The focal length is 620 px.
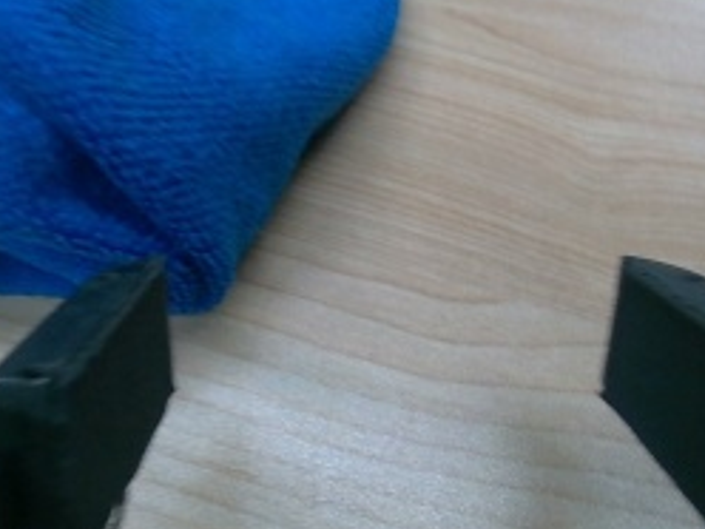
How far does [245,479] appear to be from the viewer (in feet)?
0.385

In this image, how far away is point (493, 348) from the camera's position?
0.431 ft

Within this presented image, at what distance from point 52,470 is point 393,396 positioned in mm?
75

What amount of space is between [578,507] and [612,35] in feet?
0.448

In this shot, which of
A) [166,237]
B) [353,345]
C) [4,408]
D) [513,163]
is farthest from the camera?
[513,163]

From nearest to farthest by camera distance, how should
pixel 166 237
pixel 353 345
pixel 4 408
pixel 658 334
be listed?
pixel 4 408 < pixel 658 334 < pixel 166 237 < pixel 353 345

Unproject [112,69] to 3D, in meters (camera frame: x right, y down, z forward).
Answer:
(-0.040, -0.032, 0.100)

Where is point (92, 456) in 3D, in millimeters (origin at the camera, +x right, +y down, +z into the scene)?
(-28, 21, 67)

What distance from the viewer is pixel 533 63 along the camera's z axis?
177 millimetres

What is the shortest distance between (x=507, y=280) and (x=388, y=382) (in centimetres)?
3.7

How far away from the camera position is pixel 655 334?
0.083 metres

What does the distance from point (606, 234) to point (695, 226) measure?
0.071 ft

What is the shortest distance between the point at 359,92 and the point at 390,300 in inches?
2.57

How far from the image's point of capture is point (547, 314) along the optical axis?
13.6cm

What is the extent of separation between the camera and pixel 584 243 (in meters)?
0.145

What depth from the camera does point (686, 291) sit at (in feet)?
0.268

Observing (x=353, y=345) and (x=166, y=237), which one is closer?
(x=166, y=237)

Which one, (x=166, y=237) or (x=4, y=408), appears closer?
(x=4, y=408)

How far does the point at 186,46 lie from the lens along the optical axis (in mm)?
112

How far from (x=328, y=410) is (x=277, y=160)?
5.3 cm

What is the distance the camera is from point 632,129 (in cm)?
16.4

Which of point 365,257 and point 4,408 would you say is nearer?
point 4,408

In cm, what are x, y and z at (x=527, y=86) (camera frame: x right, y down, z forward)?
(4.9, -5.0, 17.2)
